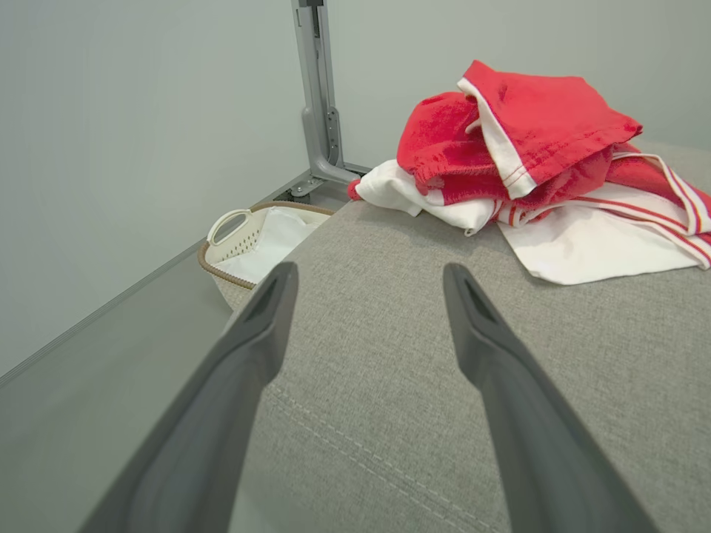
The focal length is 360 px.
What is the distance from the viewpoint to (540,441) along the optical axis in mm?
61

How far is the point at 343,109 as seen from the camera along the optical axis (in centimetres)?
95.8

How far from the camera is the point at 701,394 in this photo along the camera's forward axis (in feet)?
0.596

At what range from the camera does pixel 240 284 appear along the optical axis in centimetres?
57.6

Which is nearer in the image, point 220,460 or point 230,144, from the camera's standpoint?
point 220,460

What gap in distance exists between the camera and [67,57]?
0.503 m

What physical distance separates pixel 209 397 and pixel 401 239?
0.246 metres

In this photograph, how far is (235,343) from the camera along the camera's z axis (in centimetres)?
7.7

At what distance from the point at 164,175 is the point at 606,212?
27.85 inches

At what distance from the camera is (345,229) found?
0.325 meters

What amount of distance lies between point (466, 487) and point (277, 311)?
0.510ft

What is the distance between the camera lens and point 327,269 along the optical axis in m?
0.289

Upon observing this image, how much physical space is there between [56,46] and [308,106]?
533mm

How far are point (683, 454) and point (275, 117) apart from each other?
88.8cm

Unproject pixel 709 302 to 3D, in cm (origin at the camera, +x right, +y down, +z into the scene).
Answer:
(22.3, 2.3, 21.7)

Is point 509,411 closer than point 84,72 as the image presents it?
Yes

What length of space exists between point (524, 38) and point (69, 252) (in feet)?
2.941

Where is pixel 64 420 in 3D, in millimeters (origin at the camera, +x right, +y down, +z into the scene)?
(-436, 231, 536)

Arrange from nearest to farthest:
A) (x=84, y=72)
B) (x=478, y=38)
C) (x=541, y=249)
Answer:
1. (x=541, y=249)
2. (x=84, y=72)
3. (x=478, y=38)

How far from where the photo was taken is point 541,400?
66mm

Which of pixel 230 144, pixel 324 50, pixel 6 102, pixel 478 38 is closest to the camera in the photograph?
pixel 6 102

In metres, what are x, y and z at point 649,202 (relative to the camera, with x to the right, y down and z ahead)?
(0.225, -0.049, 0.266)

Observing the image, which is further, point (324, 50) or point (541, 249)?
point (324, 50)
